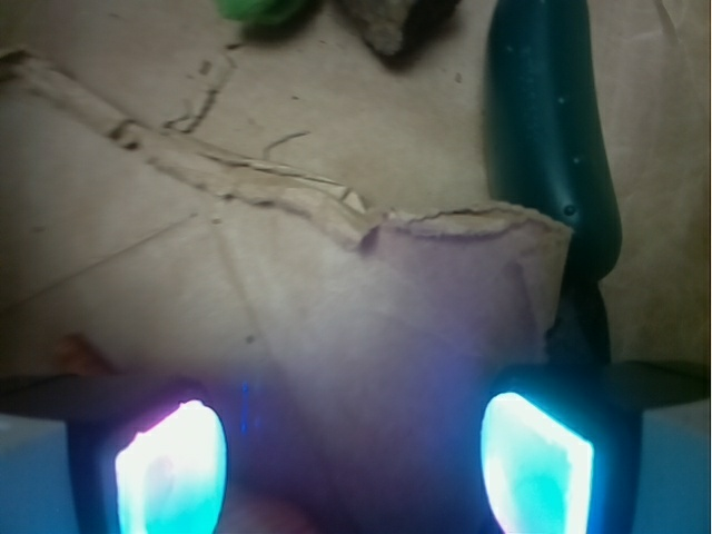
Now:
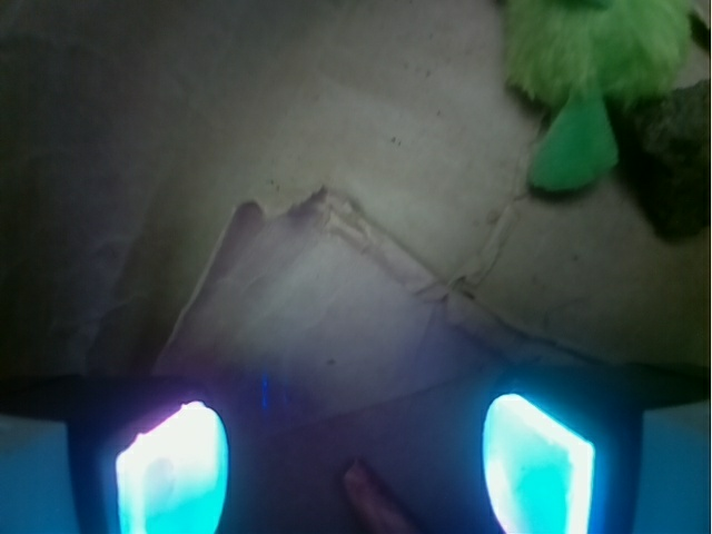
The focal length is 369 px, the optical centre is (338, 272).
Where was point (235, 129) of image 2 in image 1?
out of view
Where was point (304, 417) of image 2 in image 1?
[12, 295]
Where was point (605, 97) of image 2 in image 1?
out of view
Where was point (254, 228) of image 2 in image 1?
out of view
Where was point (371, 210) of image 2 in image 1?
[89, 78]
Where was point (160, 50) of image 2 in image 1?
out of view
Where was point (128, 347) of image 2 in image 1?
out of view
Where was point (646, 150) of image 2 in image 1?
out of view
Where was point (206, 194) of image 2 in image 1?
out of view
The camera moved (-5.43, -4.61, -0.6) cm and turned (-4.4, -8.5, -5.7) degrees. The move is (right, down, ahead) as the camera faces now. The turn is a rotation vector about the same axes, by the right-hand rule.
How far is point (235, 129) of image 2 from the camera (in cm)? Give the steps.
In image 1: out of view, so can't triangulate
Depth ≈ 9.8 cm
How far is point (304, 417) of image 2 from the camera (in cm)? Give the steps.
In image 1: (12, 295)
Lens distortion: too large to triangulate
Depth ≈ 9.6 cm
